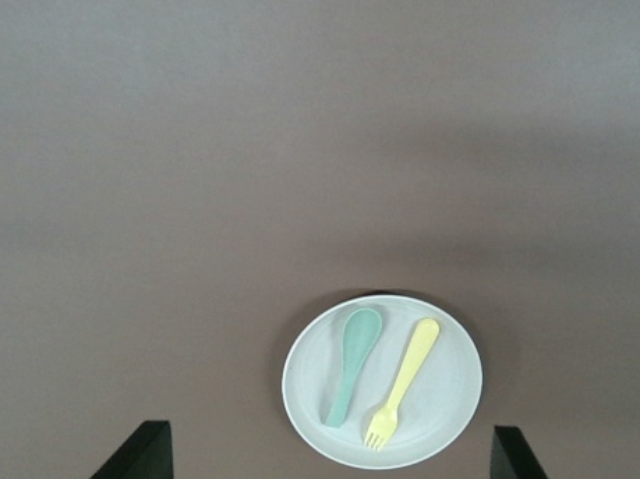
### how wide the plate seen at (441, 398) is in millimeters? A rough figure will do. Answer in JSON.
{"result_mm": 199}

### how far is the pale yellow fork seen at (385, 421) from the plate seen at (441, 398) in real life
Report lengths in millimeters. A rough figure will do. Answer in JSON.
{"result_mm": 63}

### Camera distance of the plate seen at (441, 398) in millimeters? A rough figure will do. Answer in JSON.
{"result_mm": 568}

